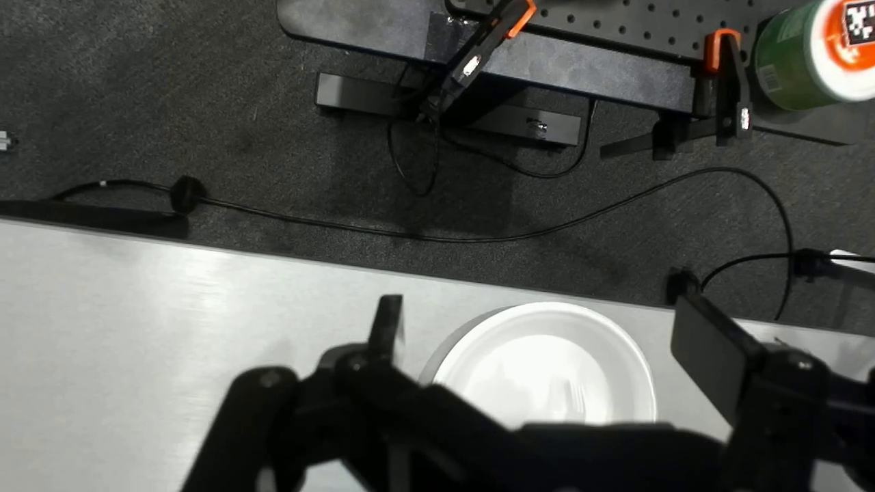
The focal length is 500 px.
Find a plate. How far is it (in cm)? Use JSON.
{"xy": [533, 370], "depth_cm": 48.8}
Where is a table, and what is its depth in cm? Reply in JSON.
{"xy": [165, 273], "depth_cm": 42.1}
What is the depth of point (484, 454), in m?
0.08
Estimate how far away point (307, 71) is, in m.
1.18
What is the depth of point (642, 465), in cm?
8.6
